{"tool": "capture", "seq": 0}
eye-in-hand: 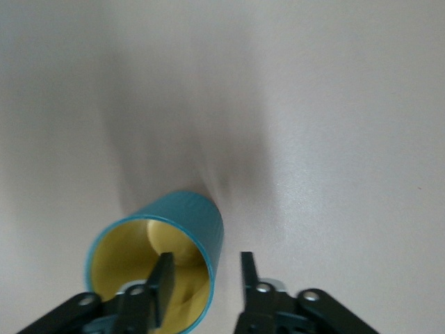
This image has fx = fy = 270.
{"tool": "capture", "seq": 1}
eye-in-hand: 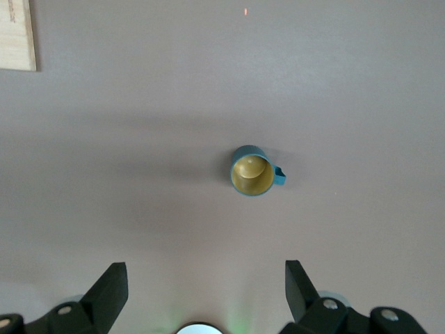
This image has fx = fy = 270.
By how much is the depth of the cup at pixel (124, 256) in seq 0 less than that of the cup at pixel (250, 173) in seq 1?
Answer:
37 centimetres
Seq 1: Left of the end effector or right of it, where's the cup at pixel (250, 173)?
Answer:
right
